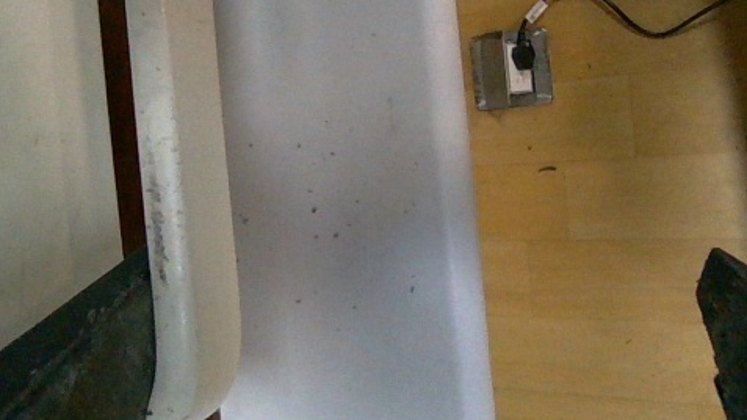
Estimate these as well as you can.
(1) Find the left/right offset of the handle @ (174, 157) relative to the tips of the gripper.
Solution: Probably 38 millimetres left.
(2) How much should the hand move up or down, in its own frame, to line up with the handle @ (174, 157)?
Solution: Go 23 millimetres up.
